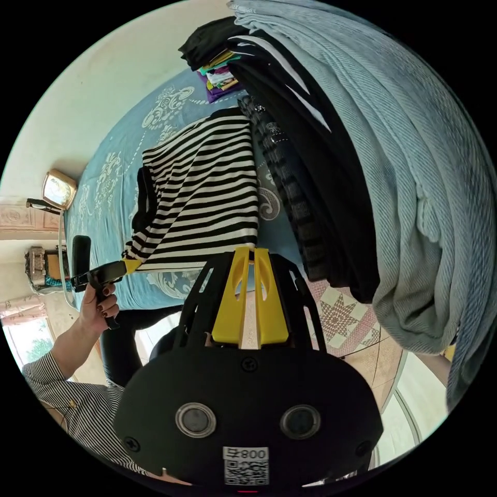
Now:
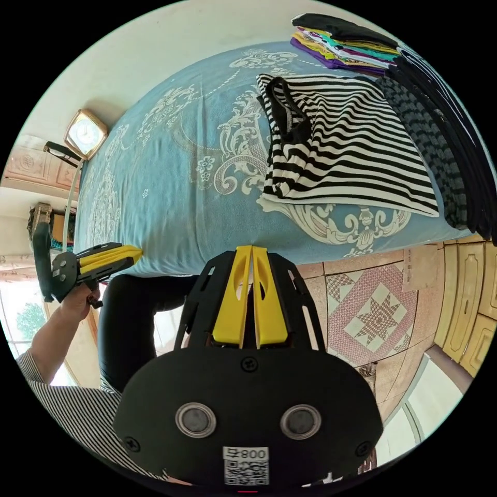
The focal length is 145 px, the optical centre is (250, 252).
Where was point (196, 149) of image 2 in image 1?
[122, 236]
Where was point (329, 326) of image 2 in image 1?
hidden
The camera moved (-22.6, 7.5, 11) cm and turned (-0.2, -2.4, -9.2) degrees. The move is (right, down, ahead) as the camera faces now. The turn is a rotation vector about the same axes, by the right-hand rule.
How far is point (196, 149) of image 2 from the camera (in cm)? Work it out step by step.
In image 1: (122, 236)
Lens distortion: too large to triangulate
Depth ≈ 20.2 cm
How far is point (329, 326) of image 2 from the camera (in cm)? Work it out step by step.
In image 1: hidden, so can't triangulate
Depth ≈ 55.0 cm
